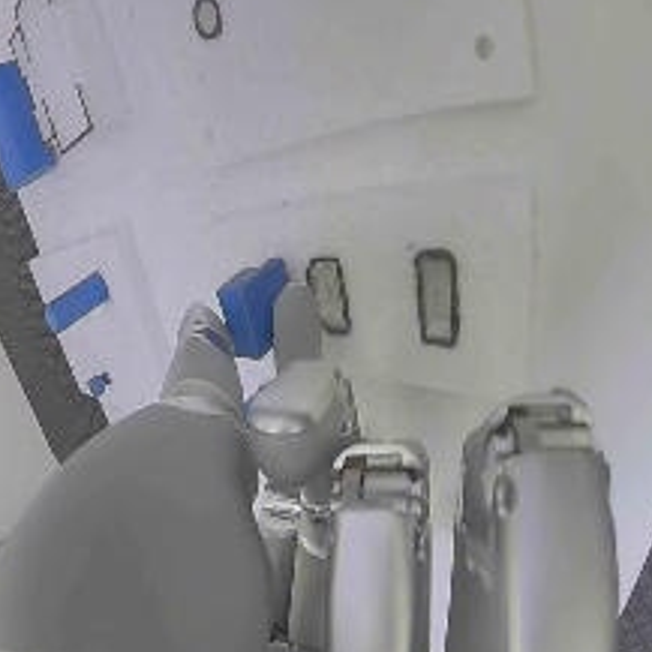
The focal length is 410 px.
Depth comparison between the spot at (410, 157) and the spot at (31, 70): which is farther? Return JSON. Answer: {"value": "spot at (31, 70)"}
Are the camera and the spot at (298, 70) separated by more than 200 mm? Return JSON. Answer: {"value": false}
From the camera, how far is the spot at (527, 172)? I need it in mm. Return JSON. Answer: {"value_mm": 94}
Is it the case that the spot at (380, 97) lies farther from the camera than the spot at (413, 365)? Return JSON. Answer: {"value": false}
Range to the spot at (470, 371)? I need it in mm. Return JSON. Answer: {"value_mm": 117}
